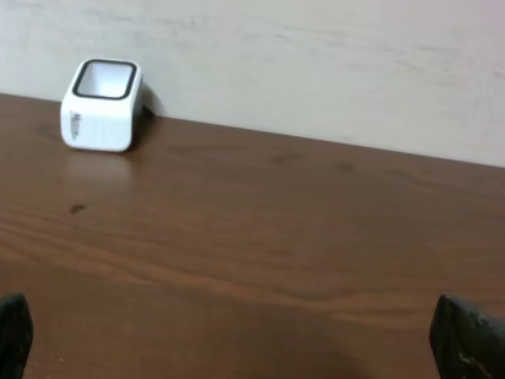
How far do the fingertips need to slide left or right to match up with the small white scanner located at (101, 102)?

Left by 15.6 cm

Would the gripper still be short of the small white scanner located at (101, 102) after advancing 90 cm in the direction it points? Answer yes or no.

No

